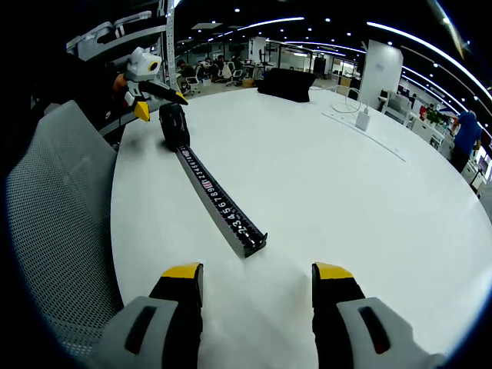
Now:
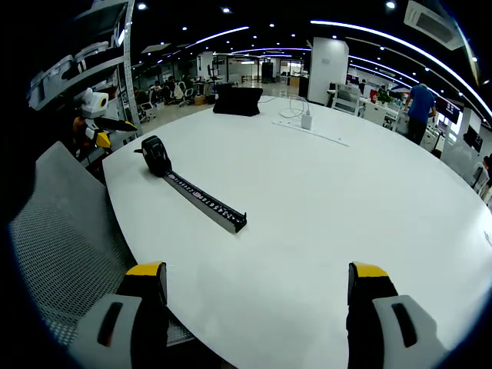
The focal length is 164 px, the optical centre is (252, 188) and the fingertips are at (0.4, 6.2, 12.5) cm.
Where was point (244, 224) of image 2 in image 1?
[260, 248]
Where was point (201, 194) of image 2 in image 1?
[212, 186]
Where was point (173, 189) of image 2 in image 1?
[182, 170]
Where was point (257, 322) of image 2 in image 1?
out of view
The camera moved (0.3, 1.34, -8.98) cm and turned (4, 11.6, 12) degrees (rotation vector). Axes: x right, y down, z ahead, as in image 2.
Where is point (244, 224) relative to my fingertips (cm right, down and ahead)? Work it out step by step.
Same point in image 1: (260, 248)
Lens distortion: small
Corrected for the turn = (260, 248) rotated by (-4, -11.6, -12) degrees = (241, 262)
Shift in y = 262 − 224 = 38 px
Pixels from centre = 262 − 188 = 74 px
Depth = (focal length × move down − pixels from centre × move ahead) ÷ shift = (164 × 1.34 − 74 × (-8.98)) ÷ 38 = (219.76 − (-664.52)) ÷ 38 = 884.28 ÷ 38 = 23.3 cm
Right of the camera = (x − centre x) × depth ÷ focal length = (244 − 252) × 23.3 ÷ 164 = -1.1 cm
Down from the camera = (y − centre y) × depth ÷ focal length = (224 − 188) × 23.3 ÷ 164 = 5.1 cm
From the fingertips = (right, down, depth) − fingertips = (-1.1, 5.1, 23.3) − (0.4, 6.2, 12.5) = (-1.5, -1.1, 10.8) cm
Between the fingers? no
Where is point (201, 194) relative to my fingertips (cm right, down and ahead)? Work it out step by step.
Same point in image 1: (212, 186)
Lens distortion: too large to triangulate
Depth by eye ≈ 27.6 cm
Right of the camera ≈ -9.0 cm
Down from the camera ≈ 1.0 cm
From the fingertips = (right, down, depth) − fingertips = (-9.0, 1.0, 27.6) − (0.4, 6.2, 12.5) = (-9.4, -5.2, 15.1) cm
Between the fingers? no
